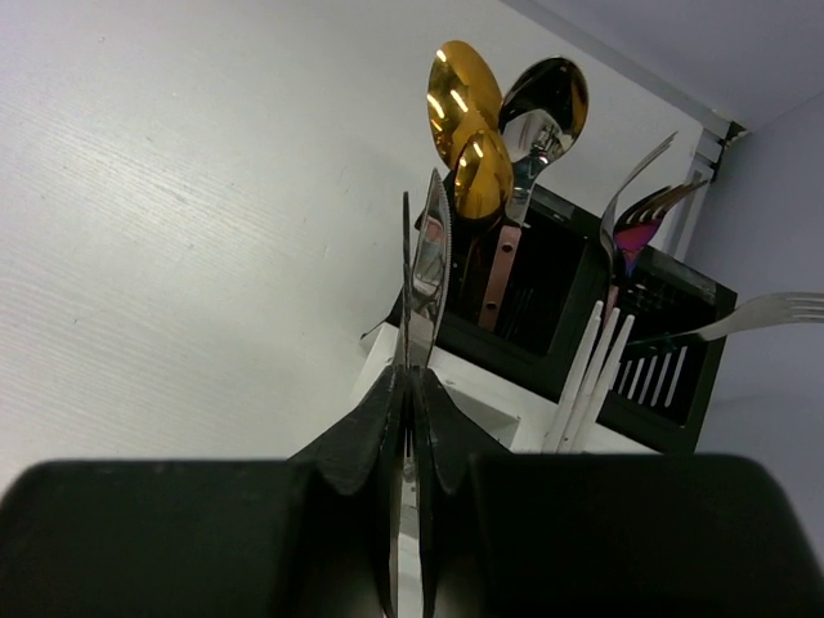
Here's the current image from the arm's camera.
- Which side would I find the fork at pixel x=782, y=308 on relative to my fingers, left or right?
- That's right.
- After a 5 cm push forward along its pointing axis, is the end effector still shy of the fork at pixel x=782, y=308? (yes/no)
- Yes.
